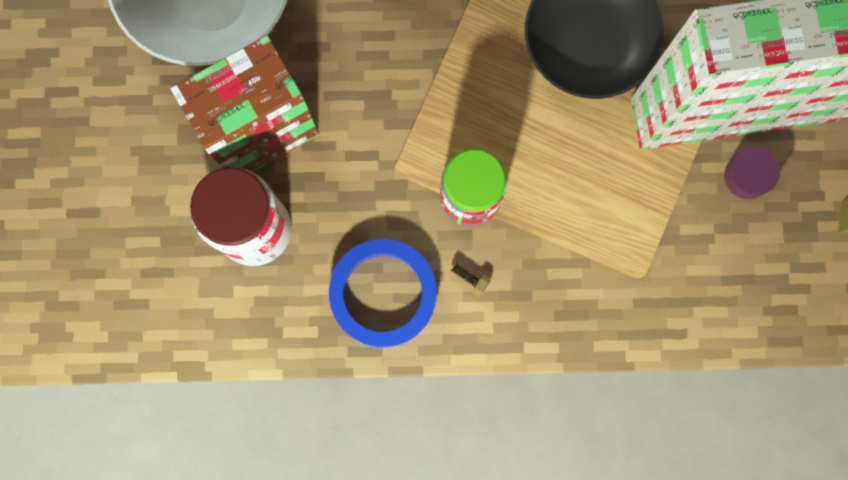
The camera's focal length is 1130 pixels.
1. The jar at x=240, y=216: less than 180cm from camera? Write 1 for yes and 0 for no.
1
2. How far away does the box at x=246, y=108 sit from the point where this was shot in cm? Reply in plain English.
The depth of the box at x=246, y=108 is 96.8cm.
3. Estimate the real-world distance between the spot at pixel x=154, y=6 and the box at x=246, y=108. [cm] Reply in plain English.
From the spot at pixel x=154, y=6 to the box at x=246, y=108 it is 23.7cm.
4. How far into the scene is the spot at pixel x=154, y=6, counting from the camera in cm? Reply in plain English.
The photo places the spot at pixel x=154, y=6 at a depth of 113.3cm.
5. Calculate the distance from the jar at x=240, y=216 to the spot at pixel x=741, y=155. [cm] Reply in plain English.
The actual distance between the jar at x=240, y=216 and the spot at pixel x=741, y=155 is close to 48.8cm.
